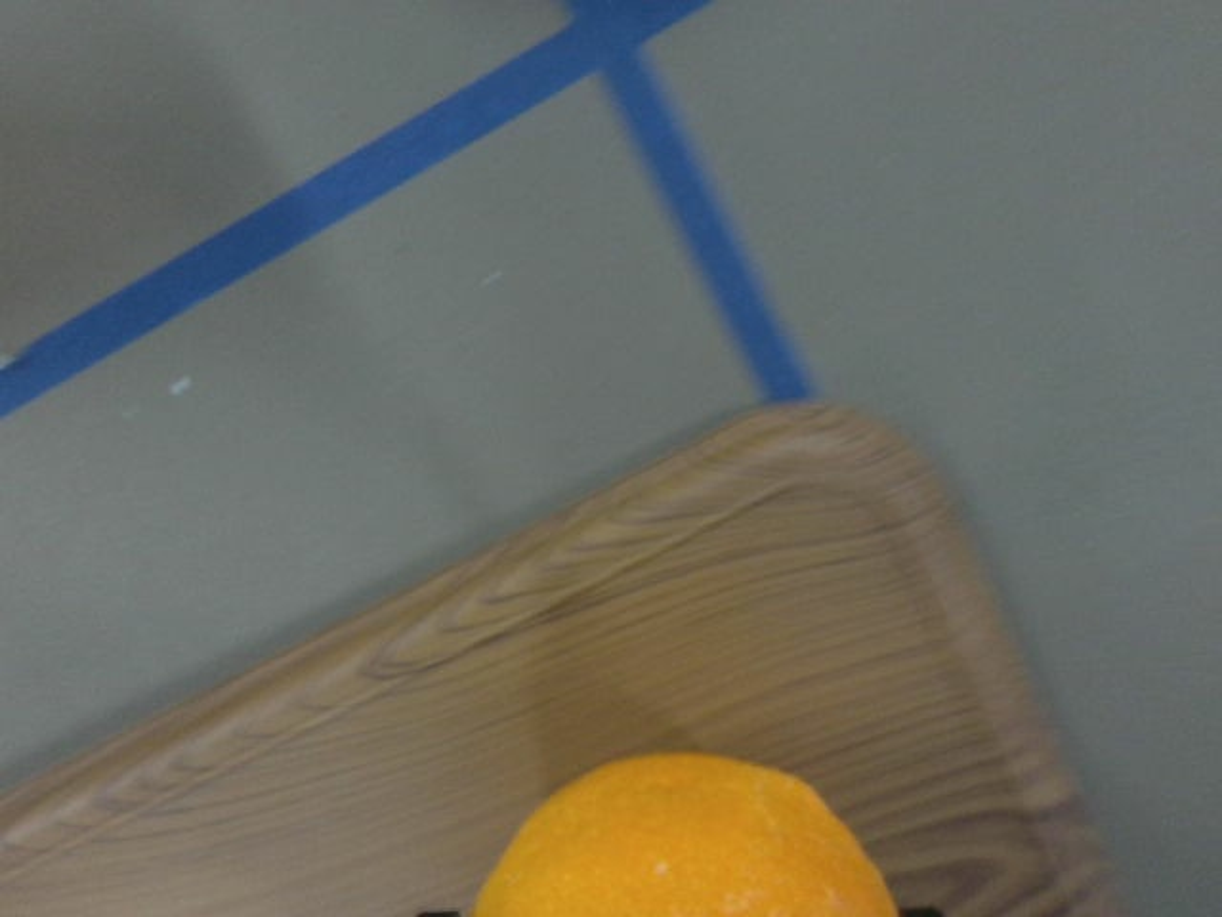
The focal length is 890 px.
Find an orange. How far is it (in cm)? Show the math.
Location: (659, 835)
Endpoints: (516, 835), (852, 835)
Apparent size = 852 - 516 = 336 px
True size ≈ 5.7 cm
Depth = focal length · true size / apparent size = 890 · 5.7 / 336 = 15.1 cm
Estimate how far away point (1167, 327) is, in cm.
18.6
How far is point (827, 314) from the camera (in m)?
0.184
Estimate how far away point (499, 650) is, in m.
0.175
